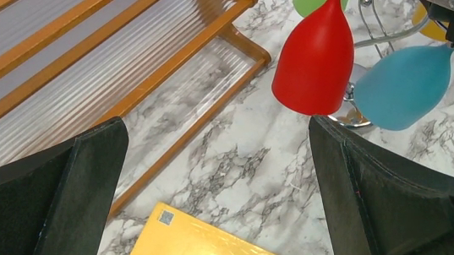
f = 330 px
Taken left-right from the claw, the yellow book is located 7 centimeters to the left.
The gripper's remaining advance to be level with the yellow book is 4 centimeters.
